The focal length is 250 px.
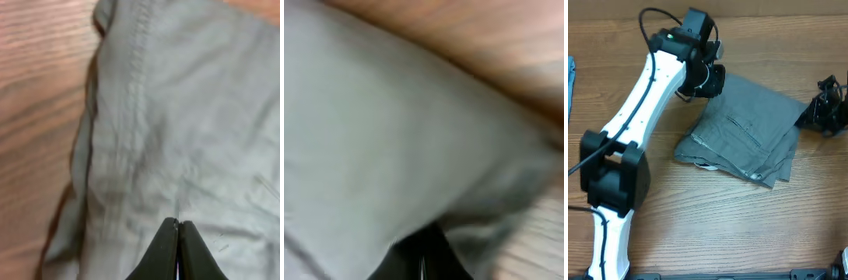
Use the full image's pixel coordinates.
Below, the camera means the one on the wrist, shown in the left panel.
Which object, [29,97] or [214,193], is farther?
[214,193]

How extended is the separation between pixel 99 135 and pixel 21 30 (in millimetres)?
87

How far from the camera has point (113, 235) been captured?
0.218 metres

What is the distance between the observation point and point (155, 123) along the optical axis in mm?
211

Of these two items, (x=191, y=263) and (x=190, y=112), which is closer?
(x=191, y=263)

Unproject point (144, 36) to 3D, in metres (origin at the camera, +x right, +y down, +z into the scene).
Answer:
(0.004, -0.080, 0.198)

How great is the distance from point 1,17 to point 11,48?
0.063 ft

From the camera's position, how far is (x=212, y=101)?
21.8 centimetres

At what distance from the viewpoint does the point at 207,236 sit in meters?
0.243

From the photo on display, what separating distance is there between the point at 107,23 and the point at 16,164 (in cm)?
12.3

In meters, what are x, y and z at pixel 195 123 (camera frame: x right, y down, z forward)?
(0.049, -0.015, 0.218)

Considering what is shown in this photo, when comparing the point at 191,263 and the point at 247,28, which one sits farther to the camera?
the point at 247,28

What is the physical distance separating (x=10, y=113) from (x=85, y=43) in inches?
2.86

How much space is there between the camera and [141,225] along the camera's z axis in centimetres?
22.1

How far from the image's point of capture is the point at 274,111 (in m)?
0.232

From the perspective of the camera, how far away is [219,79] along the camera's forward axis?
0.216 m

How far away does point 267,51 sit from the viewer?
21.9 cm
